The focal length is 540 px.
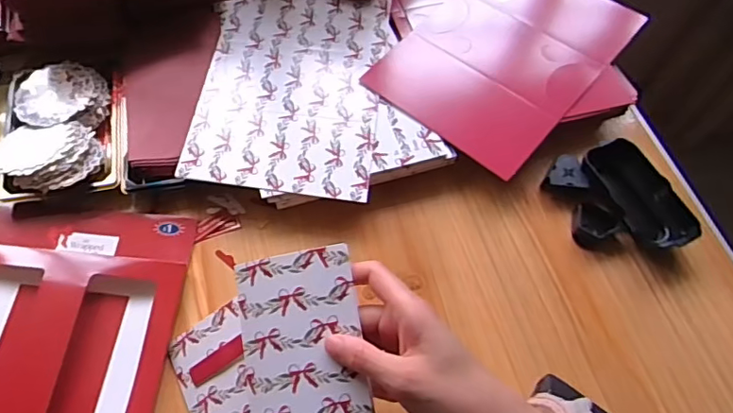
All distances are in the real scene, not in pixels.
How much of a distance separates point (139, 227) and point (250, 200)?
107 mm

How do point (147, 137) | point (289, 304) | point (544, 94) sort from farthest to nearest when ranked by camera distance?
point (544, 94) → point (147, 137) → point (289, 304)

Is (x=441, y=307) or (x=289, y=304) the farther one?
(x=441, y=307)

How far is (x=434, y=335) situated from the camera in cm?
34.5

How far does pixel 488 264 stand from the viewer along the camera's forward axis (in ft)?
1.623

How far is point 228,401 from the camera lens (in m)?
0.397

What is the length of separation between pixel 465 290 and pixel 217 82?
310mm

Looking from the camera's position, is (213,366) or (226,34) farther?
(226,34)

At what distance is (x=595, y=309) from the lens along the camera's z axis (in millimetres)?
481

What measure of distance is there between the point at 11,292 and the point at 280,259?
25.3cm

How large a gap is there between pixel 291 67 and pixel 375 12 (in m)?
0.118

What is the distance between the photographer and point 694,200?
0.535 m

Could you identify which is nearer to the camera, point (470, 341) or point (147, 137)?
point (470, 341)

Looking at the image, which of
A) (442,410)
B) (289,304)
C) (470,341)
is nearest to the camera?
(442,410)

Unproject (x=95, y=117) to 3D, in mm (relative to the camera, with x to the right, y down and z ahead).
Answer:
(-273, -90, 523)

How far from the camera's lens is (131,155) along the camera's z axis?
499 millimetres

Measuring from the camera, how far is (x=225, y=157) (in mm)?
492

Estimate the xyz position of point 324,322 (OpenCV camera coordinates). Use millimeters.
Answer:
(-30, 81, 373)

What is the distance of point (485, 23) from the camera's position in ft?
1.982

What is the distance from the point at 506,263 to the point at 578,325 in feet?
0.246

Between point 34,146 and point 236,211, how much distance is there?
0.201 metres

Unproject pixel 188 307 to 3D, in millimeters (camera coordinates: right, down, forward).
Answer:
(-154, 87, 452)

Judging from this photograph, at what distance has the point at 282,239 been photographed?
19.25 inches
